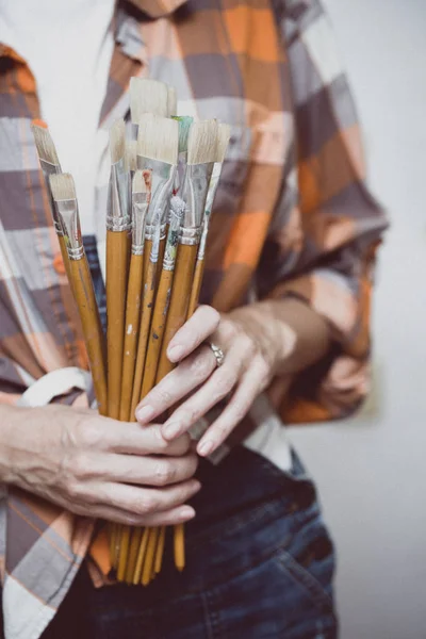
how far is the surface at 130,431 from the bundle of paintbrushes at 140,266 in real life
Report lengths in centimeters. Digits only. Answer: 11.5
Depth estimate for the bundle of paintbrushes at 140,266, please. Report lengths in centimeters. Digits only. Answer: 60.4
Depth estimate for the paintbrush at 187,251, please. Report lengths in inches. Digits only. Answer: 23.9
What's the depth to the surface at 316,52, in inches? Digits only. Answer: 34.1
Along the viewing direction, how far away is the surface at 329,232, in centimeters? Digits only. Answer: 89.4
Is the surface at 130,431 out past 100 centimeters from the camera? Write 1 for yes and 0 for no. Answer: 0
